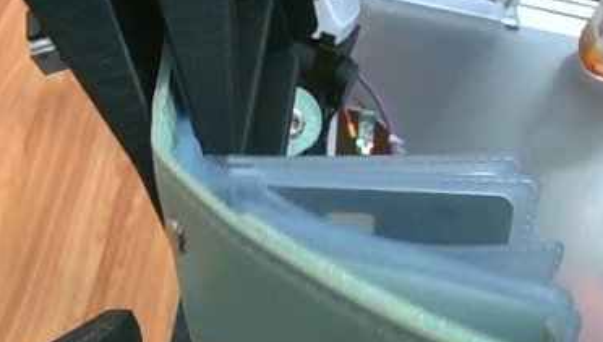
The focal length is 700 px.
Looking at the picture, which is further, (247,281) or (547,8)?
(547,8)

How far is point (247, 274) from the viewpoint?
0.100 meters

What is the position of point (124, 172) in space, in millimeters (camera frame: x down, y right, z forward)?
(3, -161, 638)

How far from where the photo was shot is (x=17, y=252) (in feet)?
1.864

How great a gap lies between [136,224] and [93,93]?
0.481 m

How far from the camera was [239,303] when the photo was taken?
4.10 inches

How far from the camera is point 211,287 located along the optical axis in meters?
0.110

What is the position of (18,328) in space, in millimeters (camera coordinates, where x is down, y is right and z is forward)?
(120, -216, 525)

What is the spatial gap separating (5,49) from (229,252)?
2.209 feet

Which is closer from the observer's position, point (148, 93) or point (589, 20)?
point (148, 93)

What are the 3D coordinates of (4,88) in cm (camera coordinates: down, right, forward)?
(-7.8, -28.5, 67.8)

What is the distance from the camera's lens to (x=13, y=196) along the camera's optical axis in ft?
1.975

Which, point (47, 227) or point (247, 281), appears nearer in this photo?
point (247, 281)

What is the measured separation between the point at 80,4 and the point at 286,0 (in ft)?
0.202

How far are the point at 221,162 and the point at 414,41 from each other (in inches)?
29.14

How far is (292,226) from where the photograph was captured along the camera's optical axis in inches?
4.39

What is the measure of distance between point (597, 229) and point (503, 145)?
0.427 feet

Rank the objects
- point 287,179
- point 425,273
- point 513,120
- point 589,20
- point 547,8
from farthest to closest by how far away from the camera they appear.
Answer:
point 547,8 → point 589,20 → point 513,120 → point 287,179 → point 425,273

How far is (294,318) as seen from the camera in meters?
0.094

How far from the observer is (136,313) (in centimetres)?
55.1

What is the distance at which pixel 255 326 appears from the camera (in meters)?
0.102

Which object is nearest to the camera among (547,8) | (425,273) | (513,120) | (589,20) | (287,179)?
(425,273)

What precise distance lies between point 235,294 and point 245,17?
8.4 cm
